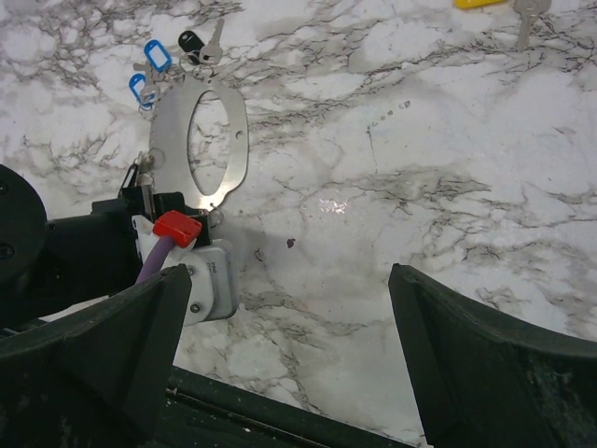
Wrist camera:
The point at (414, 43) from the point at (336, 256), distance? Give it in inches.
7.8 in
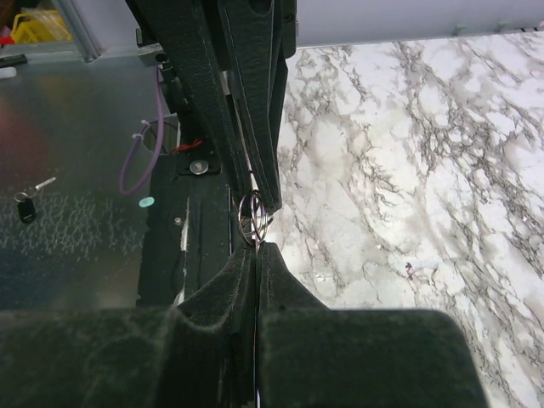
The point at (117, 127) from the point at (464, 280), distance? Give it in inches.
24.3 in
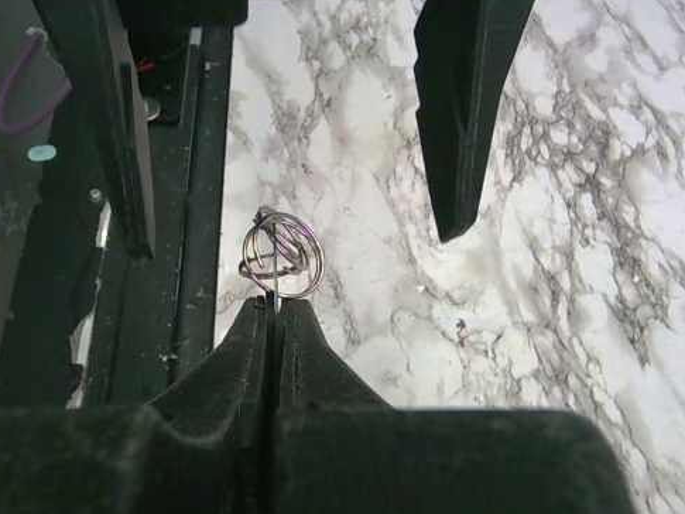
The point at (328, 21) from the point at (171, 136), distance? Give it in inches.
9.4 in
